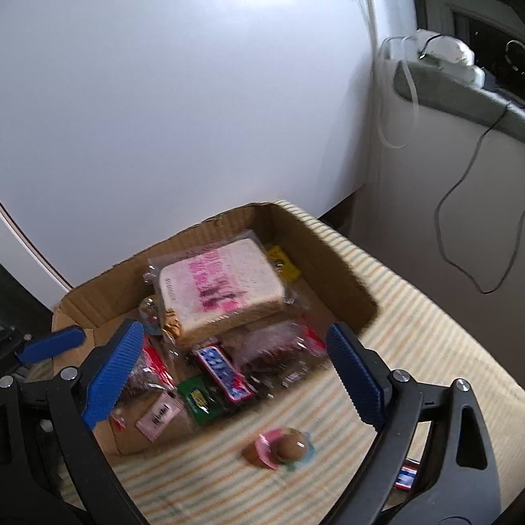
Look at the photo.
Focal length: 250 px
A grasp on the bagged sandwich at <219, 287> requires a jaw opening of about 10.1 cm.
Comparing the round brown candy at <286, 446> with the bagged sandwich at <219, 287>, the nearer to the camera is the round brown candy.
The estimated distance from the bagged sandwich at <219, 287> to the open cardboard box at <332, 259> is 9.8 cm.
